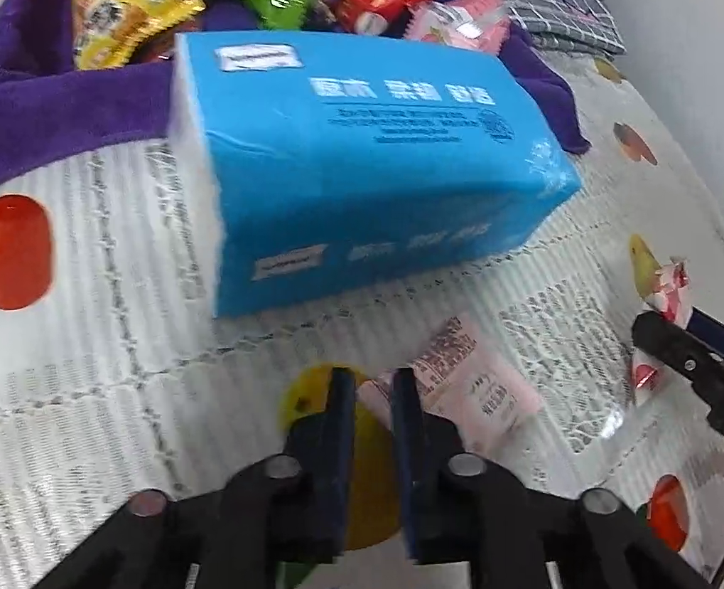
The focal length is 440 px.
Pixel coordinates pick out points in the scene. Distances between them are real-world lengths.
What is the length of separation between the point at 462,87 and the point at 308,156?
0.080 metres

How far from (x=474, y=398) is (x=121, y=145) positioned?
17.9 centimetres

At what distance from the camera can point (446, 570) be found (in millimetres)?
130

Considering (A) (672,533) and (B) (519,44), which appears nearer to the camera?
(A) (672,533)

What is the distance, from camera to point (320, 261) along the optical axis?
5.34 inches

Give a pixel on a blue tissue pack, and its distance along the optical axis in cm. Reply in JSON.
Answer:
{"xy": [371, 161], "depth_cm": 12.1}

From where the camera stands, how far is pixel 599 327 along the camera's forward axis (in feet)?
0.692

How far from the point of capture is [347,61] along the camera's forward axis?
13.8 cm

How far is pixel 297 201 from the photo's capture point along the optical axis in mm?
109

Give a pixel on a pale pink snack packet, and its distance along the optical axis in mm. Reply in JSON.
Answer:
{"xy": [471, 381], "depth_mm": 165}

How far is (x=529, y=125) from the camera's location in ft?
0.532

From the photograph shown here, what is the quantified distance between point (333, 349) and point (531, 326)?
0.097 meters

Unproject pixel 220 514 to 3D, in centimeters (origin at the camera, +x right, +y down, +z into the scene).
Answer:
(-2.4, 3.7, 6.4)

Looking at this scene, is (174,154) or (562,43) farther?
(562,43)

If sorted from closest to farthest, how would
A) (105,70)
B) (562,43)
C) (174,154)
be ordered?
1. (105,70)
2. (174,154)
3. (562,43)

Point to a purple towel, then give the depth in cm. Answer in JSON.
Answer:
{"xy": [23, 118], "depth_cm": 11.8}

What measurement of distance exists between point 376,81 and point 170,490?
150 millimetres

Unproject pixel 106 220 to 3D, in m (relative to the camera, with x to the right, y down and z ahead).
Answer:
(-0.098, -0.027, 0.145)

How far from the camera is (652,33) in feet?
1.563

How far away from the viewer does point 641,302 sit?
0.237 m
